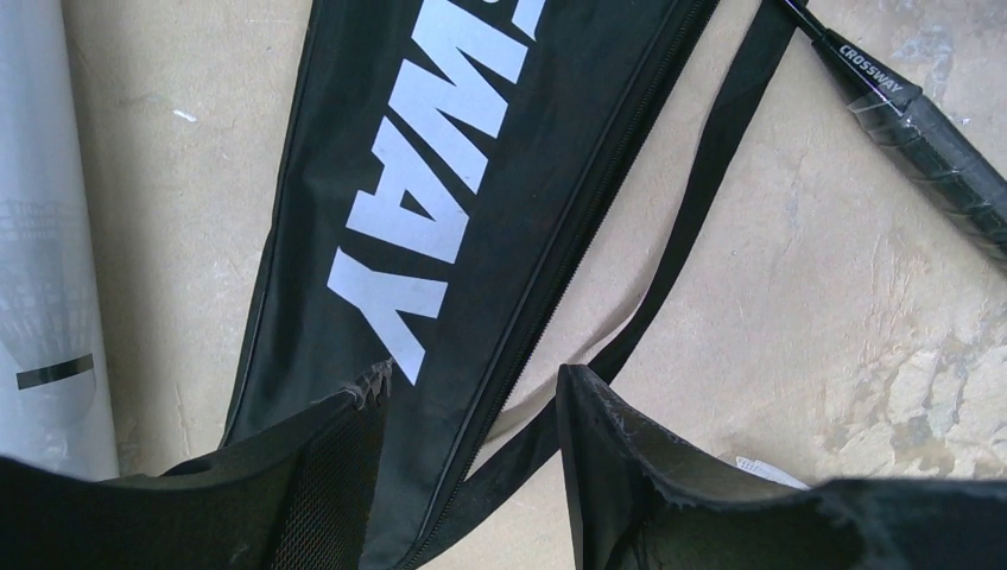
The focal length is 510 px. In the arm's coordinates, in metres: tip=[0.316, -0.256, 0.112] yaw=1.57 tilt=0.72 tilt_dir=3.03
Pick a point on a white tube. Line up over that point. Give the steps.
White tube: at (57, 436)
Where the gripper would land: (475, 328)
Gap right in the image ≈ -0.155 m
Gap up in the image ≈ -0.034 m
Image right, in the arm's axes = (cos(yaw), sin(yaw)) = (cos(1.57), sin(1.57)) = (0.001, 1.000)
Image up, in the arm's axes = (-sin(yaw), cos(yaw)) = (-1.000, 0.001)
Move = gap right * image right + gap up * image up = -0.155 * (0.001, 1.000) + (-0.034) * (-1.000, 0.001) = (0.034, -0.155) m
New position = tip + move = (0.316, -0.256) + (0.034, -0.155) = (0.350, -0.411) m
Length of the move = sqrt(0.034^2 + (-0.155)^2) = 0.159 m
Lined up to begin with (within 0.02 m)? 0.159 >= 0.02, so no
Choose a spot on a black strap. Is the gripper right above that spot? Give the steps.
Black strap: at (515, 462)
Where the gripper would land: (475, 328)
Gap right in the image ≈ 0.018 m
Gap up in the image ≈ -0.063 m
Image right, in the arm's axes = (cos(yaw), sin(yaw)) = (cos(1.57), sin(1.57)) = (0.001, 1.000)
Image up, in the arm's axes = (-sin(yaw), cos(yaw)) = (-1.000, 0.001)
Move = gap right * image right + gap up * image up = 0.018 * (0.001, 1.000) + (-0.063) * (-1.000, 0.001) = (0.063, 0.018) m
New position = tip + move = (0.316, -0.256) + (0.063, 0.018) = (0.379, -0.238) m
Length of the move = sqrt(0.063^2 + 0.018^2) = 0.066 m
Lined up (within 0.02 m)? 0.066 >= 0.02, so no
